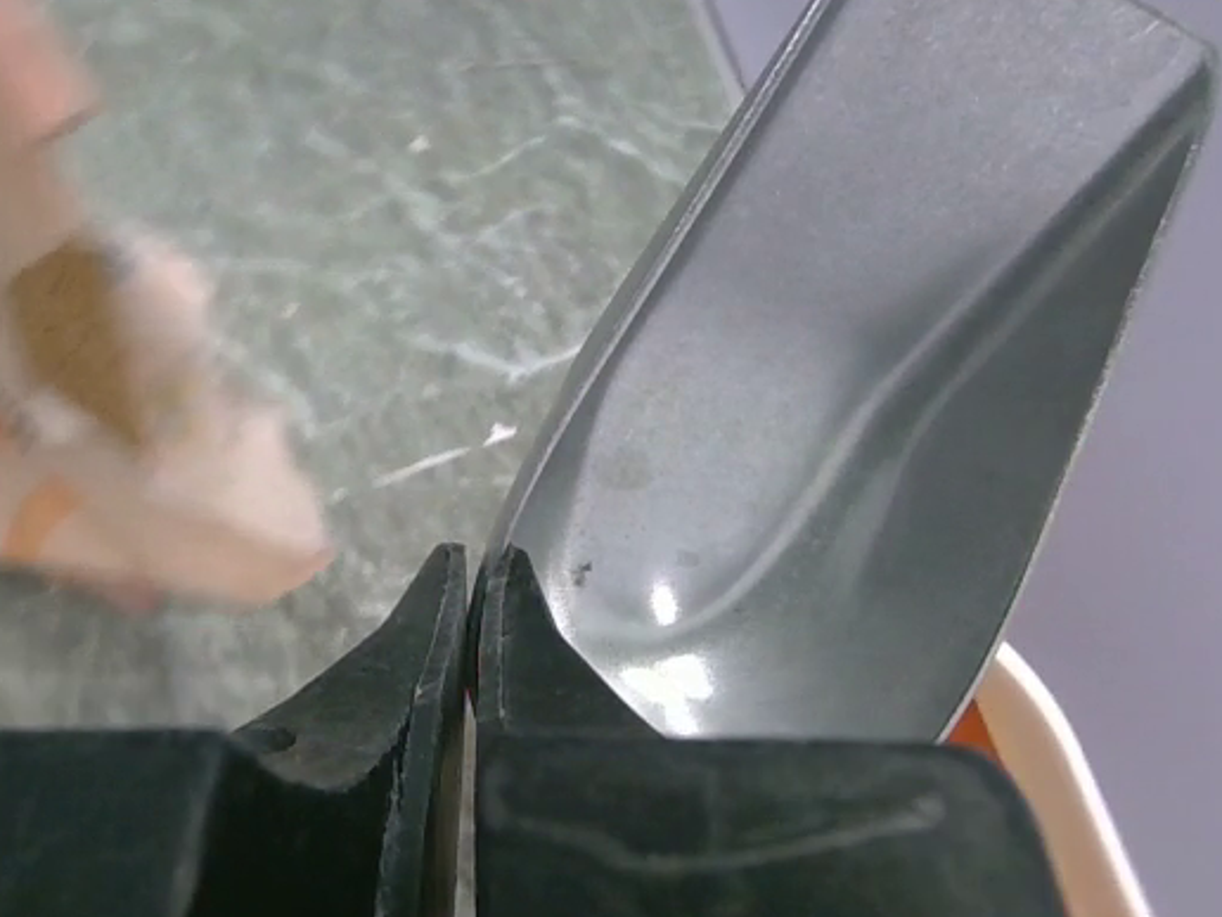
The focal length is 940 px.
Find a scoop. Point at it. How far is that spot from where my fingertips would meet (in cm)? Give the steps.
Where the fingertips would meet: at (479, 568), depth ~ 14.9 cm
Scoop: at (787, 491), depth ~ 16.5 cm
Forward = object depth - fingertip depth = 16.5 - 14.9 = 1.6 cm
Right of the fingertips ~ 5.4 cm
Down from the fingertips ~ -1.1 cm
Total distance = sqrt(forward**2 + right**2 + down**2) = sqrt(1.6**2 + 5.4**2 + (-1.1)**2) = 5.7 cm
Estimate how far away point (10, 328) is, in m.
0.239
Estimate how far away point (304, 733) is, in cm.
7.5
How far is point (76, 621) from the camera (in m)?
0.413
